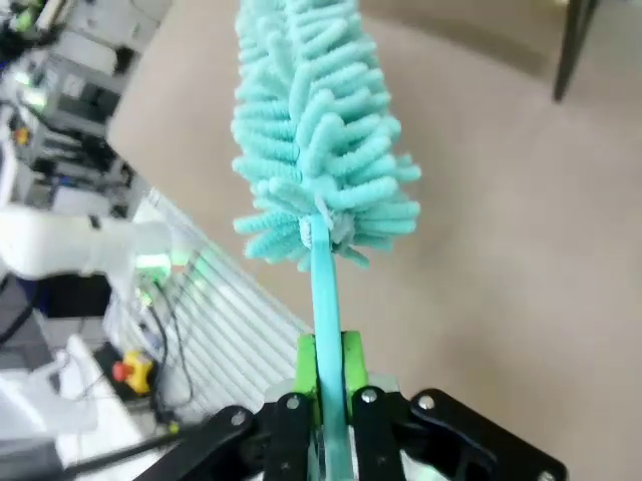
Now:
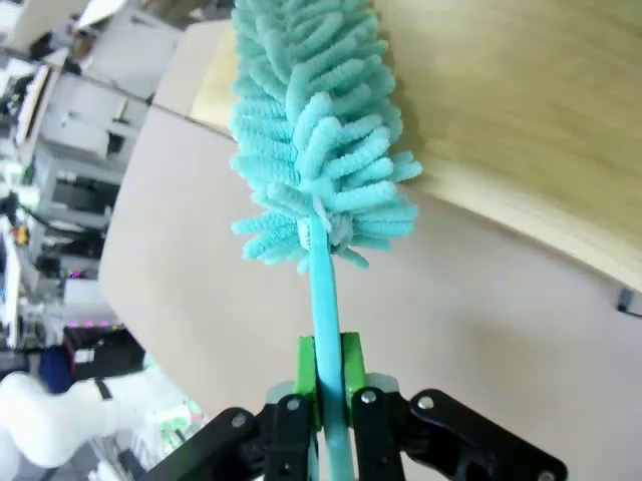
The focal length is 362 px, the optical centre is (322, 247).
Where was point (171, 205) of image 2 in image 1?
[192, 55]
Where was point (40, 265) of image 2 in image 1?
[37, 167]
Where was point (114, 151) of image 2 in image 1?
[120, 72]
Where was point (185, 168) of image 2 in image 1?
[210, 27]
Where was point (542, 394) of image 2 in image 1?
[496, 166]
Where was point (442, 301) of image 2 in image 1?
[412, 93]
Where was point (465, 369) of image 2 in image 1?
[430, 143]
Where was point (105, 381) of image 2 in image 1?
[97, 217]
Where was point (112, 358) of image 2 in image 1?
hidden
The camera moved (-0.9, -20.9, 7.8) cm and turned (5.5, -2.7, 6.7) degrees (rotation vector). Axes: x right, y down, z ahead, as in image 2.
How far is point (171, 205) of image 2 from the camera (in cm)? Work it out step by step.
In image 1: (192, 55)
Lens distortion: too large to triangulate
Estimated depth ≈ 55.7 cm
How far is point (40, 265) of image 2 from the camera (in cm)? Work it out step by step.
In image 1: (37, 167)
Lens distortion: too large to triangulate
Estimated depth ≈ 153.1 cm
